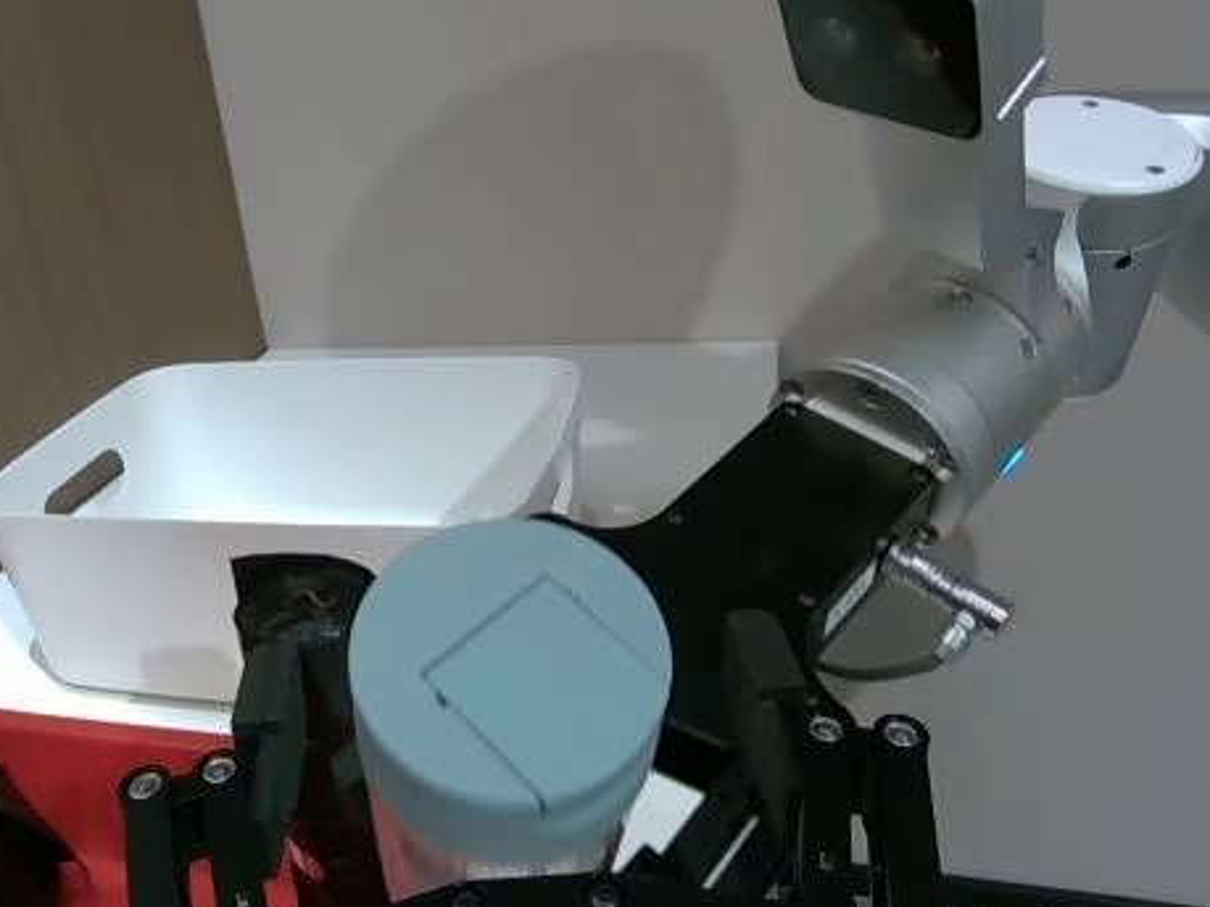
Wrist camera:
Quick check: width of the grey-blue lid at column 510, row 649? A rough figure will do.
approx. 5cm

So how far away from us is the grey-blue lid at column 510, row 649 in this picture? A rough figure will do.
approx. 16cm

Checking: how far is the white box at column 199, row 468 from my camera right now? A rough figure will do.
approx. 69cm

